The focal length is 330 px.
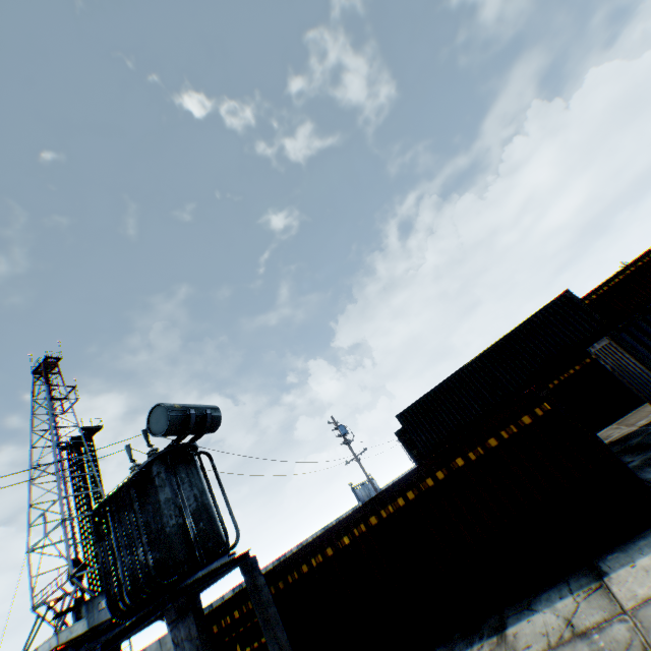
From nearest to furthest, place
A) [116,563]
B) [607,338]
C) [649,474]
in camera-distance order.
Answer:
[116,563] < [649,474] < [607,338]

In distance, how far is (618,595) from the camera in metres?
5.01

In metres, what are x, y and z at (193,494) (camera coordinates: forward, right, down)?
(7.76, -3.14, 4.04)

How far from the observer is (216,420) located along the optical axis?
9062 mm

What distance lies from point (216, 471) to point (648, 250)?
1229 inches

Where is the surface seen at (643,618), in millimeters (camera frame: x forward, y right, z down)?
(4359, 4257, 3930)

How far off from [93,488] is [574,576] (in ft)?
137

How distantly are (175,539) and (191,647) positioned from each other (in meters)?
1.93

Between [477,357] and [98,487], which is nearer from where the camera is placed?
[477,357]

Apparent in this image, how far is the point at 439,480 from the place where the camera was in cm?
784

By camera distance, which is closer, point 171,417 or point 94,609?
point 171,417

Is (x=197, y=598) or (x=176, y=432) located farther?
(x=197, y=598)

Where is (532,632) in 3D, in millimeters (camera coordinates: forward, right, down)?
(5484, 3488, 5167)

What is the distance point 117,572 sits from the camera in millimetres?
7047

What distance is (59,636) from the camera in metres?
21.5

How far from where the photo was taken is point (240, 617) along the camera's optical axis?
9.21 metres

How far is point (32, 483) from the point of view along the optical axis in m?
33.1

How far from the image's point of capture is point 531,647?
204 inches

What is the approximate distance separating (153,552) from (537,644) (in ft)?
25.0

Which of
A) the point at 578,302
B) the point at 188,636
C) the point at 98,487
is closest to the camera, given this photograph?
the point at 188,636

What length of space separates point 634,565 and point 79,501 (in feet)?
149

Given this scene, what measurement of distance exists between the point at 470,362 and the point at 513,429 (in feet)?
42.0

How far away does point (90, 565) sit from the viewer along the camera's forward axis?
104 ft
